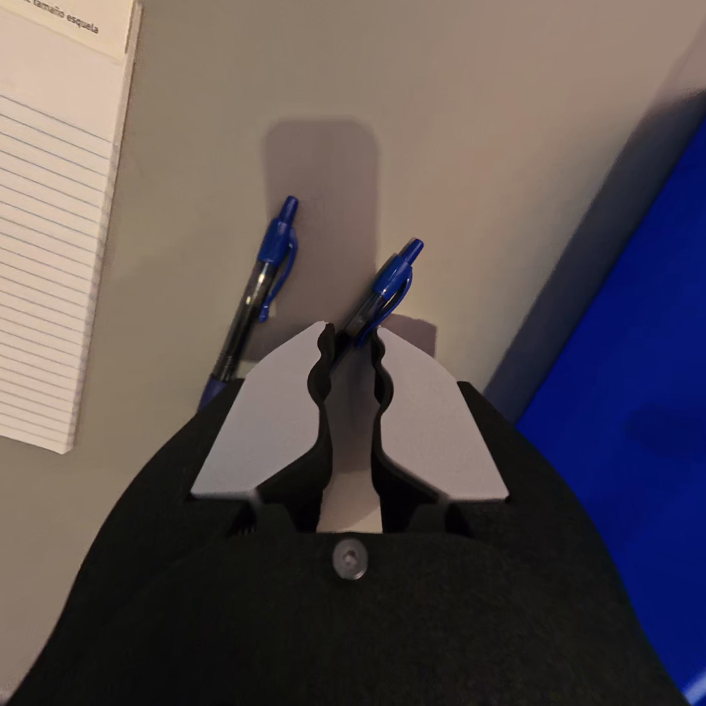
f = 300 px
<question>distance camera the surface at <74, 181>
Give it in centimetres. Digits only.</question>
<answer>12.5</answer>
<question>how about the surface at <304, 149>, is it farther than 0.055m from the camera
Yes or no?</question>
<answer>yes</answer>
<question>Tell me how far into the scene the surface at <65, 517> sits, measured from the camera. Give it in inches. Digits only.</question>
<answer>6.8</answer>
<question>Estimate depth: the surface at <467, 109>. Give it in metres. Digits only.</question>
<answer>0.120</answer>
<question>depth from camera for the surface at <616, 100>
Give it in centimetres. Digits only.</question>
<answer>12.0</answer>
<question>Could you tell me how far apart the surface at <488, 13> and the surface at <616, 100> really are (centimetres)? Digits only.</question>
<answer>6.2</answer>
